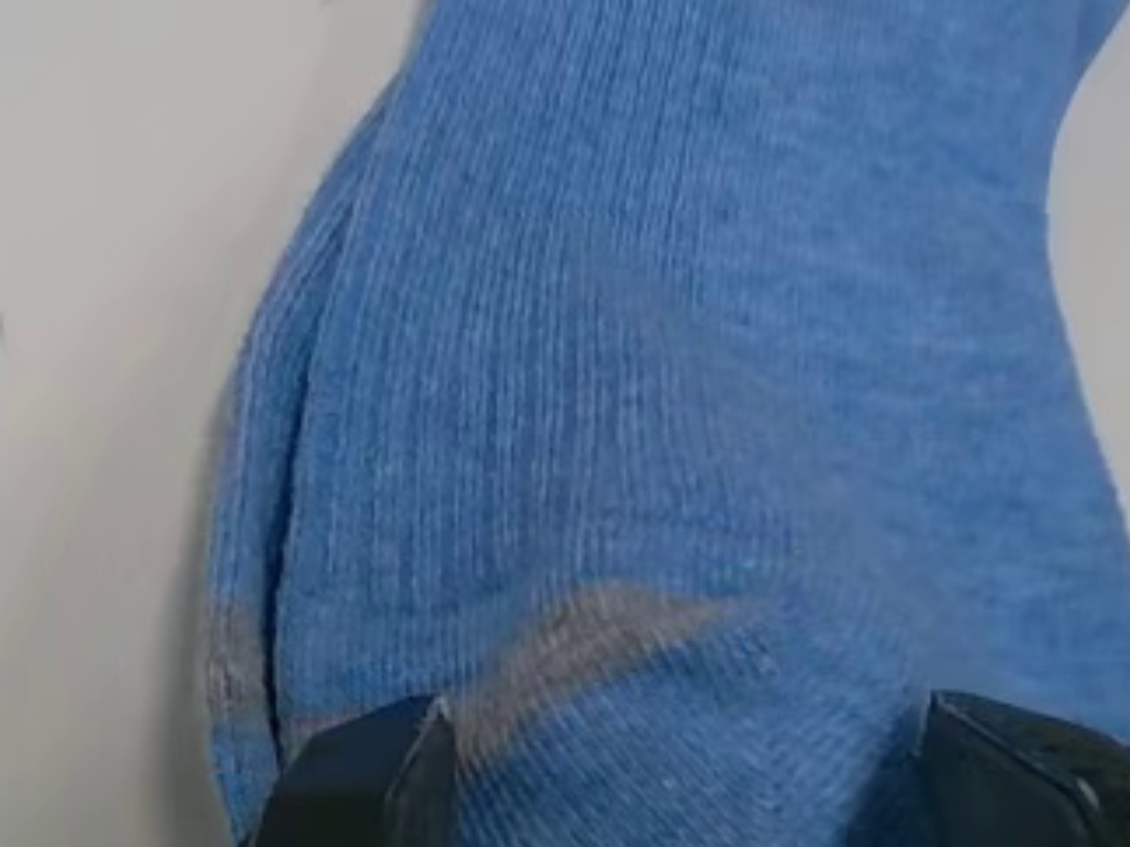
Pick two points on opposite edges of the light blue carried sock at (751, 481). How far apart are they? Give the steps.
Physical span: about 8.0 cm
Opposite edges: (222, 481), (1107, 481)
Span in the image = 1107 - 222 = 885 px
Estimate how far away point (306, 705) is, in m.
0.103
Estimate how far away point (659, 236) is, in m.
0.126
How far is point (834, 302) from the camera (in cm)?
12.8
